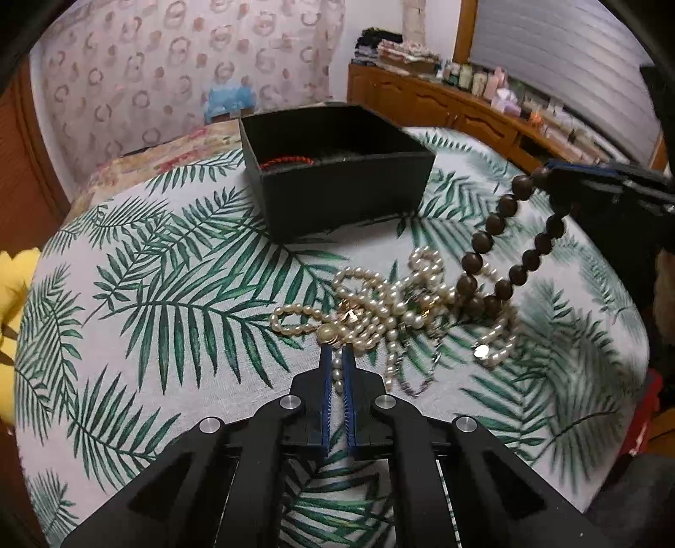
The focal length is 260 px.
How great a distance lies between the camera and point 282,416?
7.1 cm

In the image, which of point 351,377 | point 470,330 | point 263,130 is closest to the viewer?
point 351,377

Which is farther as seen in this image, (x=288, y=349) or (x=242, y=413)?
(x=288, y=349)

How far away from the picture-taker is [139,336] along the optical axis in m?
0.128

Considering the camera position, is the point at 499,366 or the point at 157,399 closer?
the point at 157,399

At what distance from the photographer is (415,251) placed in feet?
0.579

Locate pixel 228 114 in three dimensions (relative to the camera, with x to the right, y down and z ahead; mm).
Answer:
(-748, -1189, 1384)

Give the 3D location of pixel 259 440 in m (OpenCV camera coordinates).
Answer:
(-0.022, 0.042, 0.061)

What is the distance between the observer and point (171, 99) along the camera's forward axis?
1.176 m

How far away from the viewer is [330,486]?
0.311ft

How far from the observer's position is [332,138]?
0.803 feet

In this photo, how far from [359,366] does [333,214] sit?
4.09 inches

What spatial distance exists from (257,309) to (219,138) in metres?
1.159

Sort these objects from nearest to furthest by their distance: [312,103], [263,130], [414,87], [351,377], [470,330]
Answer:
[351,377] → [470,330] → [263,130] → [414,87] → [312,103]

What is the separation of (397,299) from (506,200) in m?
0.084

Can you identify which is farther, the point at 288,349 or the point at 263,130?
the point at 263,130

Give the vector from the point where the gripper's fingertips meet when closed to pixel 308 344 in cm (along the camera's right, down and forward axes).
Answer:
(-1.6, -0.4, 0.7)

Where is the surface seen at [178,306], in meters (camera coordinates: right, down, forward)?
(-0.101, 0.012, 0.143)

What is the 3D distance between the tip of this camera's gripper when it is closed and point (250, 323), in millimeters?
52

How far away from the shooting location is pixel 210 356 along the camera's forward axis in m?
0.128

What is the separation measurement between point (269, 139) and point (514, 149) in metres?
1.203

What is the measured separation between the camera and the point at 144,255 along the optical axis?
6.52 inches

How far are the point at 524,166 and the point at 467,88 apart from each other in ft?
2.523

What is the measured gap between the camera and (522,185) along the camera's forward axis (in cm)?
10.1

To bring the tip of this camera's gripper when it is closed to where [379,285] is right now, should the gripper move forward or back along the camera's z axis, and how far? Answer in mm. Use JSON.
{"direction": "forward", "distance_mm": 30}

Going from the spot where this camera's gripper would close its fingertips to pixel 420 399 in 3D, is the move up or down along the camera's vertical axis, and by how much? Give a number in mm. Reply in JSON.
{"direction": "down", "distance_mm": 24}

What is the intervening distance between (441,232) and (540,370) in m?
0.132
